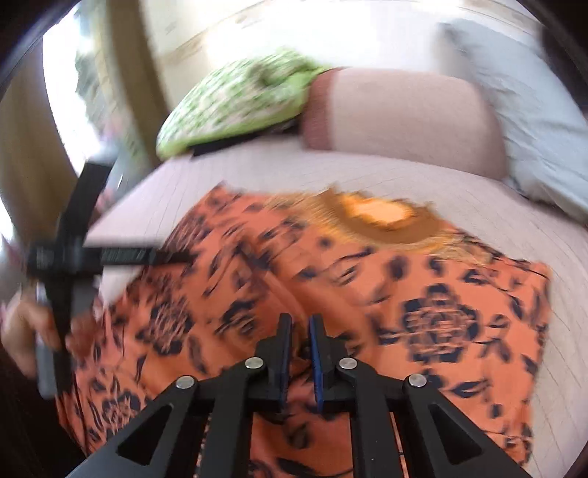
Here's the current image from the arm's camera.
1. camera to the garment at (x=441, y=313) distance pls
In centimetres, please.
15.8
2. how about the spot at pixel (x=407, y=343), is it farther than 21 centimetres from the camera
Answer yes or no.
No.
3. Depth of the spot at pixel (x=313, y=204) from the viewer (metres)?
0.272
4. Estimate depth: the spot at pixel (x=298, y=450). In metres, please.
0.106
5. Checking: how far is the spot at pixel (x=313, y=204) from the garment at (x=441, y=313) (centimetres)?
18.9
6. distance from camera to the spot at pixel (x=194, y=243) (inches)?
9.5
